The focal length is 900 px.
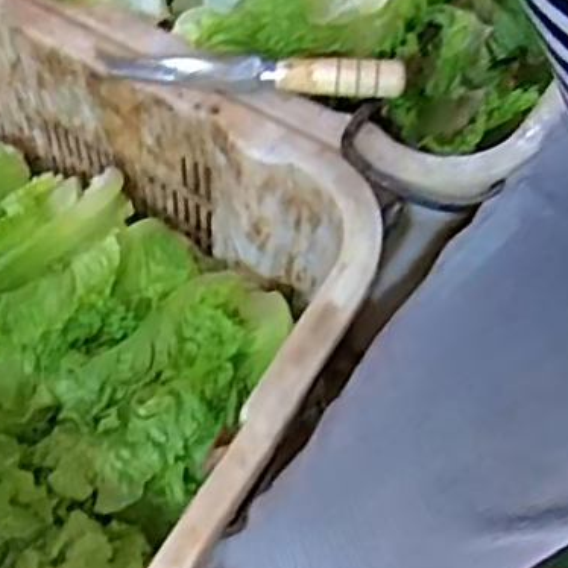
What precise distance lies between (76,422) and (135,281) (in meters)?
0.121

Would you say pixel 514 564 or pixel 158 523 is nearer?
pixel 514 564

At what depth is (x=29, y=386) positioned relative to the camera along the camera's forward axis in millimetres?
615

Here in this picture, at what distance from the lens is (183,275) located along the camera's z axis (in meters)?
0.670

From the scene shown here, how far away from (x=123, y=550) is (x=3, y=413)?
12.9 centimetres

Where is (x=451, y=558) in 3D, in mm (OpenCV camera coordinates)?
(74, 122, 425)

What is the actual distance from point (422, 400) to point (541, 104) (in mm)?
259

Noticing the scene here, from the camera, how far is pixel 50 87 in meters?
0.662

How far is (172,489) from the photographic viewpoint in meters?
0.573

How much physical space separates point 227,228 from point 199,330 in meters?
0.094

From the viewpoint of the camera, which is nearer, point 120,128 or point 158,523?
point 158,523

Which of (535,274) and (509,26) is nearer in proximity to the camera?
(535,274)

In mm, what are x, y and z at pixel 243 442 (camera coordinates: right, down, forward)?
(-22, 84, 484)

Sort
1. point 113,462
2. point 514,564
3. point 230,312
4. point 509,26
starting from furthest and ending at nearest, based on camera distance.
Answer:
1. point 509,26
2. point 230,312
3. point 113,462
4. point 514,564

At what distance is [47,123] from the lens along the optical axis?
716 millimetres

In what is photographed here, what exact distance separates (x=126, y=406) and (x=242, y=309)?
11.2 cm

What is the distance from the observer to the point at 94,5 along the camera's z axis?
2.108 feet

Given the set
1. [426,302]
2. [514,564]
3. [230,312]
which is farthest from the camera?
[230,312]

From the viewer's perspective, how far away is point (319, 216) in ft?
1.939

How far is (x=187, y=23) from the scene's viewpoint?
621 mm

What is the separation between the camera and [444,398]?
45.0 centimetres

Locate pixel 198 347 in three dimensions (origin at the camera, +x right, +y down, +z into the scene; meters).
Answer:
(-0.058, 0.042, 0.608)

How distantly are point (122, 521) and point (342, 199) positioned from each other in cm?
24.2
